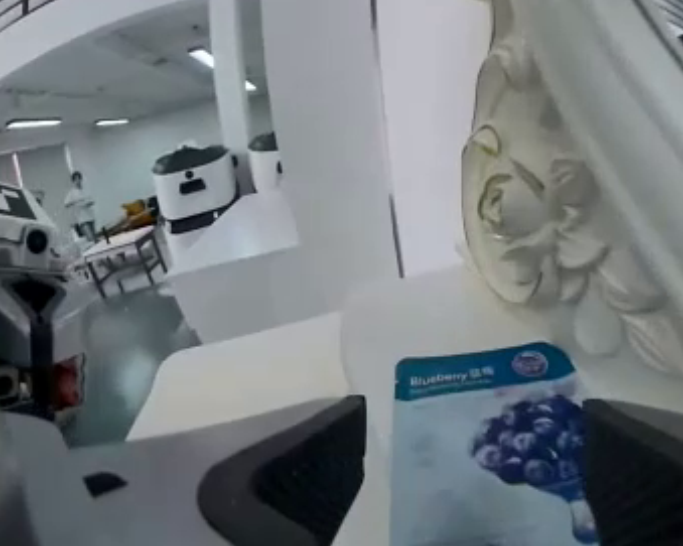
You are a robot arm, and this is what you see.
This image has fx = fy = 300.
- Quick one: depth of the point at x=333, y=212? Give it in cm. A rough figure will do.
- Roughly 78 cm from the viewpoint.
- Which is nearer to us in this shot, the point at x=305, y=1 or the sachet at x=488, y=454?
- Pretty sure it's the sachet at x=488, y=454.
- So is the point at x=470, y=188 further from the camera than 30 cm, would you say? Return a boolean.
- False
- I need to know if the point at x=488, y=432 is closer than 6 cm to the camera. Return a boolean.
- False
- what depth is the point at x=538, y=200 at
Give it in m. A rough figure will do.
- Somewhere near 0.14 m.
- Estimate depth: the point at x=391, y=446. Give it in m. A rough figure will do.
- 0.15 m or so.
